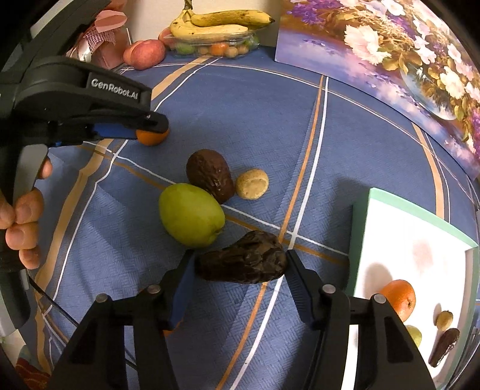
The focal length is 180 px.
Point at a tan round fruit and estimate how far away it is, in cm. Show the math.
Location: (252, 184)
Edges: (235, 184), (268, 184)
Size in the image = 268 − 235 = 33 px
Physical size ≈ 2.4 cm
Distance = focal length × physical size / size in the image = 180 × 2.4 / 33 = 13.1 cm
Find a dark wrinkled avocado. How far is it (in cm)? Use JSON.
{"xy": [243, 261], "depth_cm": 9.3}
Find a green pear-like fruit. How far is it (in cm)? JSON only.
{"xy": [191, 214], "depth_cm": 11.0}
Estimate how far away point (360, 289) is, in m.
0.112
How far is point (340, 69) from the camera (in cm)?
21.5
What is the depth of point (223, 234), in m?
0.135
